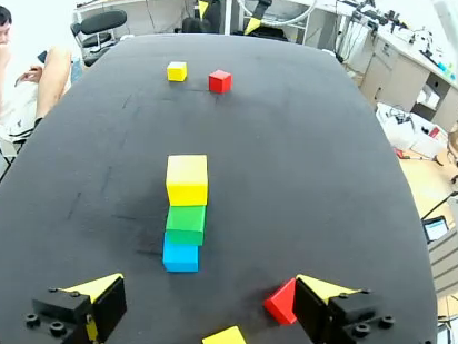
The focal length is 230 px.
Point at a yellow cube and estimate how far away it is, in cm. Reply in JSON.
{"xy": [187, 172], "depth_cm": 17.8}
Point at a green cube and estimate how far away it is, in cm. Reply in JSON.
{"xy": [187, 220], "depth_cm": 18.8}
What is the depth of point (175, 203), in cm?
19.0
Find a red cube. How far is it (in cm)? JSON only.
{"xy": [218, 79], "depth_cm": 37.7}
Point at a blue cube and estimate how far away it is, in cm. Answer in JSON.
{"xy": [179, 255], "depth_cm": 20.0}
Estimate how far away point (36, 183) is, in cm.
28.0
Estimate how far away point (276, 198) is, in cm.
27.3
